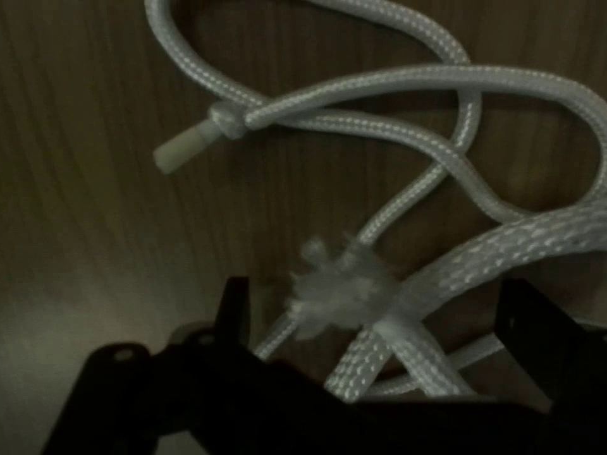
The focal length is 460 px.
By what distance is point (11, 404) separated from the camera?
201 millimetres

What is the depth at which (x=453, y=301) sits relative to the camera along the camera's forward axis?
0.171 meters

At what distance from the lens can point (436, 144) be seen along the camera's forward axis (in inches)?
5.66

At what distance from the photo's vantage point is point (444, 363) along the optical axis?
0.533ft

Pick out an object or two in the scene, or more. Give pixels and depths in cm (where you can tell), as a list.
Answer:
- frayed tuft (345, 291): 12.9 cm
- thicker rope (481, 257)

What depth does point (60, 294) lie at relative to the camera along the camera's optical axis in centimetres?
17.8

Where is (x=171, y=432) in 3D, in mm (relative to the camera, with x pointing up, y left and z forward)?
(-51, 33, 114)

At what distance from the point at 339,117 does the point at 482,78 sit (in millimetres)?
42

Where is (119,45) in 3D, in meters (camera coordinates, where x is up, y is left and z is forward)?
(0.056, 0.057, 0.142)

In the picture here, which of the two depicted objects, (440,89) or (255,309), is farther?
(255,309)

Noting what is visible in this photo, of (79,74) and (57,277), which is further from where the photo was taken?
(57,277)

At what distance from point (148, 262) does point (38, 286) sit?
0.046 meters

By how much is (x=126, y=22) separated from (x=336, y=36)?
64 mm

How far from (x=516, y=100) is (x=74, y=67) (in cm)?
13.8

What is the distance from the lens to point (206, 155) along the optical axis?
0.507 feet

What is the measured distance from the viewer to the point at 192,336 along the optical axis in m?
0.114

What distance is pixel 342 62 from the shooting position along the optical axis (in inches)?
5.59
